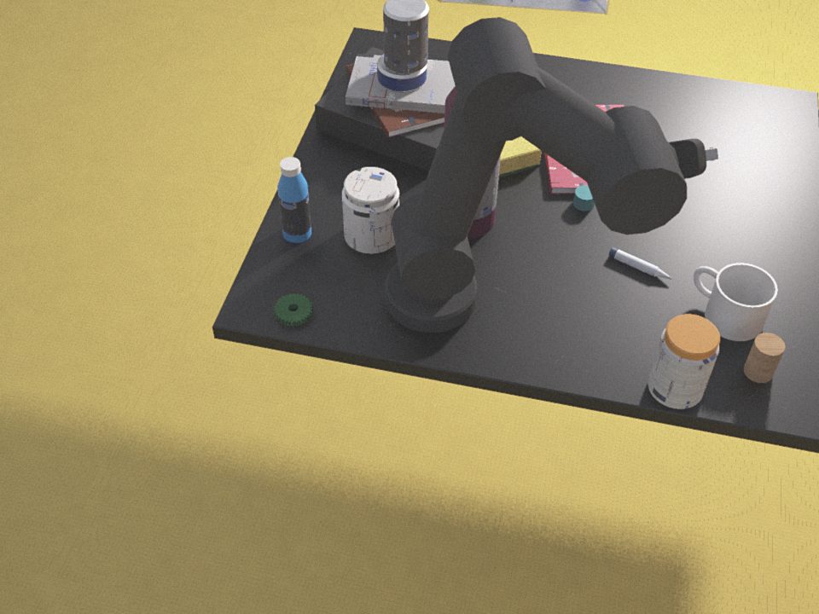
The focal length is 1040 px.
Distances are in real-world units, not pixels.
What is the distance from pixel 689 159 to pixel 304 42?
213.2 cm

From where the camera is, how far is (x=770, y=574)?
2.05 meters

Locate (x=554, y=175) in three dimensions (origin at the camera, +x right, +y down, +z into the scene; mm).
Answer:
(242, -220, 1738)

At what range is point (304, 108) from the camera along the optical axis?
3014 mm

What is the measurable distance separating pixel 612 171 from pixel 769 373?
1.504 ft

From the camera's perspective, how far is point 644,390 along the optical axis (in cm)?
146.1

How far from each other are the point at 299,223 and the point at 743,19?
226.1 centimetres

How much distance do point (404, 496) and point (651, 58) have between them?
172.0cm

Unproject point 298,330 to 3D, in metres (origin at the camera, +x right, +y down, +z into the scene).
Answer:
(-0.164, 0.035, 1.529)

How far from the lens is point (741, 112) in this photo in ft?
6.16

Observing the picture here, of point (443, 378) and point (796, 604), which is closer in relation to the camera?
point (443, 378)

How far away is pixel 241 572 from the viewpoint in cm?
204.6

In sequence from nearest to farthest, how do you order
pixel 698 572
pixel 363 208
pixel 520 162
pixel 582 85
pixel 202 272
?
pixel 363 208
pixel 520 162
pixel 582 85
pixel 698 572
pixel 202 272

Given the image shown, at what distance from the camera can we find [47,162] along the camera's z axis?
285.0cm

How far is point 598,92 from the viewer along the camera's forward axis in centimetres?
191.3

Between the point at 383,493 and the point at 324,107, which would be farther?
the point at 383,493

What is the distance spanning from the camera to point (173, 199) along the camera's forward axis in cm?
275.4
